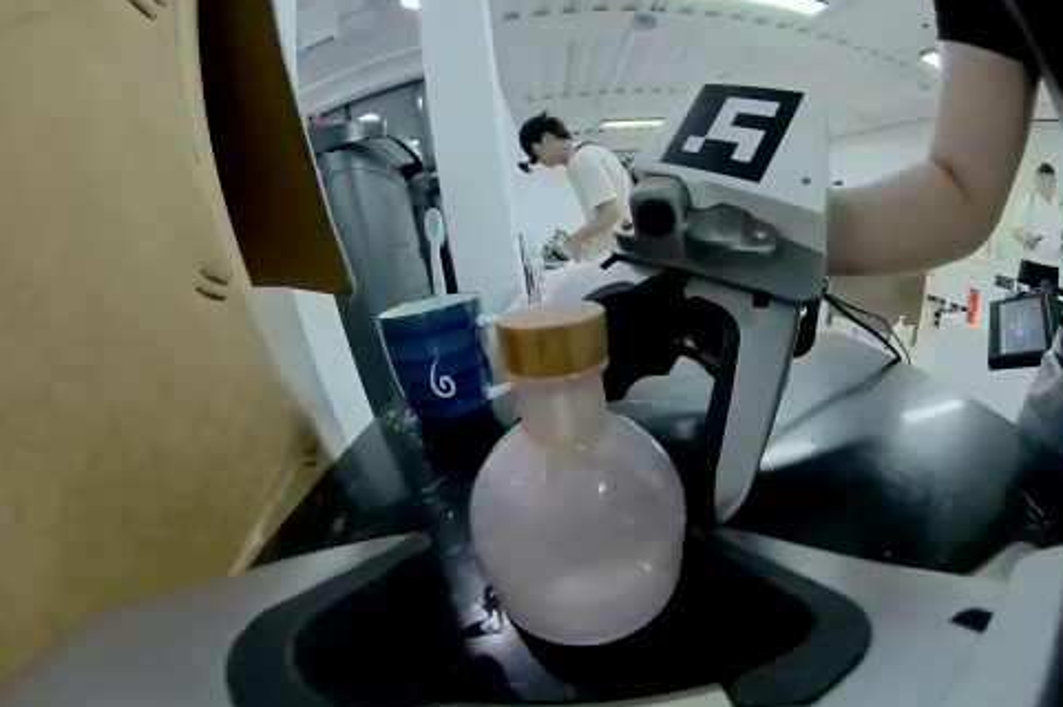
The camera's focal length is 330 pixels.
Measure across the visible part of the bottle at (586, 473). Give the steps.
Physical span ≈ 6.8 cm
Opposite edges: (478, 473), (677, 473)
Span in the image = 677 − 478 = 199 px
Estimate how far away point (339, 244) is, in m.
0.211
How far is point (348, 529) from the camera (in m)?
0.154
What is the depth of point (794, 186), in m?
0.100
